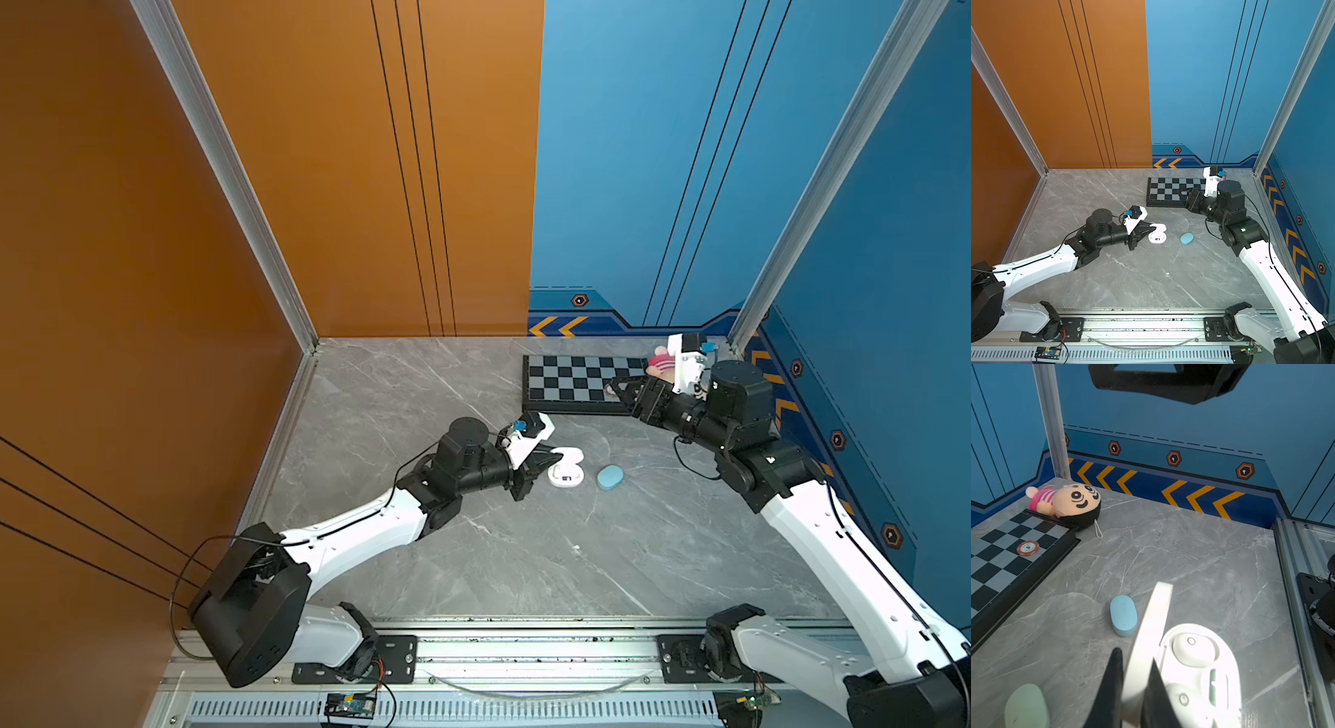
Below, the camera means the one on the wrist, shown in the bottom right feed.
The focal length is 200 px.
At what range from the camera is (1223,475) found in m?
0.599

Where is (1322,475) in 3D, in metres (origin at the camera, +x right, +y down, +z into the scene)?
(0.406, -0.162, 0.540)

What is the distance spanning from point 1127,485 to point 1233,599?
485 mm

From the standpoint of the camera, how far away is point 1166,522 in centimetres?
55.5

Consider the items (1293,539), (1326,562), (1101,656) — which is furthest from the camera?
(1293,539)

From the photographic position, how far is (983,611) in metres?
0.277

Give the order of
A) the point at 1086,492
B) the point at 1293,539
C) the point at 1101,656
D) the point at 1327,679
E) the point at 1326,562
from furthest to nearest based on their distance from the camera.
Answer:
the point at 1293,539 → the point at 1326,562 → the point at 1086,492 → the point at 1327,679 → the point at 1101,656

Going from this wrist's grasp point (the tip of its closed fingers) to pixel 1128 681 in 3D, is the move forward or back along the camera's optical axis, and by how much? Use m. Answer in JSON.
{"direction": "back", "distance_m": 0.023}

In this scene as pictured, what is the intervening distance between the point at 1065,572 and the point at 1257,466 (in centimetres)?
53.9

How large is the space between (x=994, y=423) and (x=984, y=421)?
0.089 feet

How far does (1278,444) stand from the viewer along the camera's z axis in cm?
52.7

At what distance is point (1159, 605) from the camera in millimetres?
93

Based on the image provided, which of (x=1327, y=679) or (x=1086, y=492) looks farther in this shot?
(x=1086, y=492)

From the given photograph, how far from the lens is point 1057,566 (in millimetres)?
401

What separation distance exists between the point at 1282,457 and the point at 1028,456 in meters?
0.716

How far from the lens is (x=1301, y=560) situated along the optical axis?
501 millimetres

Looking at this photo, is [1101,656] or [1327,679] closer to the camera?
[1101,656]

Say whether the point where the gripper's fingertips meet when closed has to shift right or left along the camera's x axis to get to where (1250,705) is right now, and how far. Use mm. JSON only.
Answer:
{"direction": "right", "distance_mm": 134}

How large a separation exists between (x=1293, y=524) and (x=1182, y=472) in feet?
1.100

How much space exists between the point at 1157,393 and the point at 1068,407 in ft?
2.070

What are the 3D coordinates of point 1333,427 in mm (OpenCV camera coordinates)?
(388, -242, 484)

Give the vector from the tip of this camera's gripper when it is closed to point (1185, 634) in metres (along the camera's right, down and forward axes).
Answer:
(0.028, -0.004, 0.021)

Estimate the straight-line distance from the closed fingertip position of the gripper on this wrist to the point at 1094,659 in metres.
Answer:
0.233

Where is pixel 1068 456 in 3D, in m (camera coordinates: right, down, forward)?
(-0.313, -0.305, 0.708)

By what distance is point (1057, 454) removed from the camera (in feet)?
2.257

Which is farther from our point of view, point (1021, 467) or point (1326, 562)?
point (1021, 467)

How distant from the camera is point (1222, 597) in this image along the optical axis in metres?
0.398
